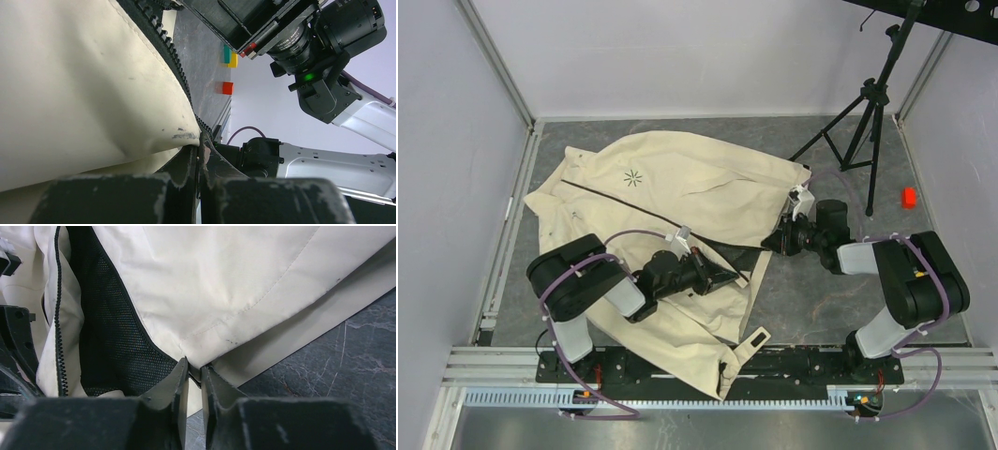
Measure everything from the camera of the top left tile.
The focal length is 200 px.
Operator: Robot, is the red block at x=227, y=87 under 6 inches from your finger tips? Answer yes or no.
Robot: no
